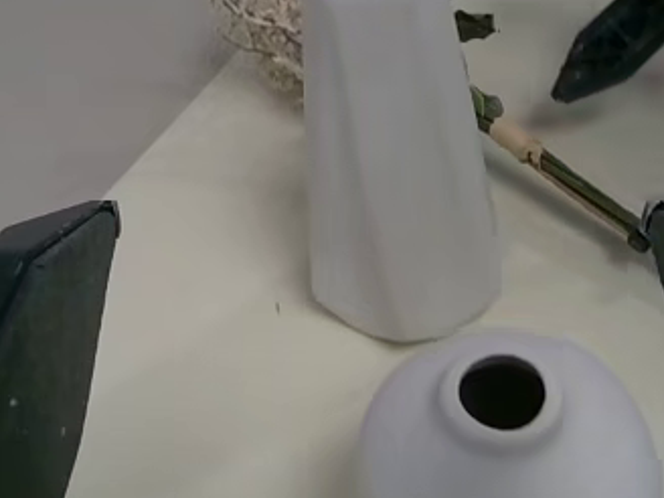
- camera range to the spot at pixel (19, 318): 7.1cm
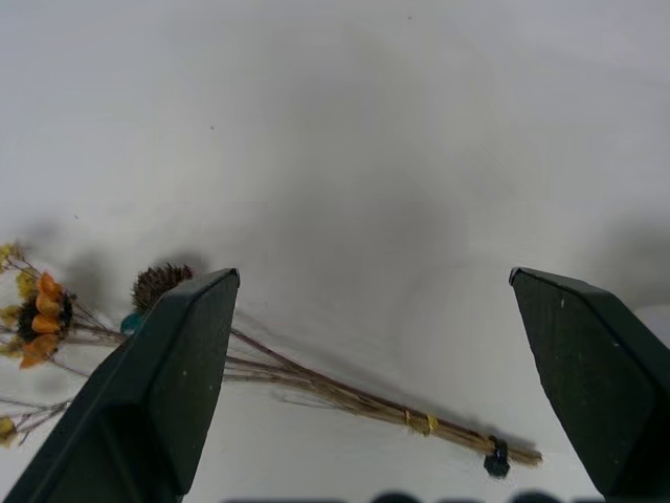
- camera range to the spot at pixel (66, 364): 17.6cm
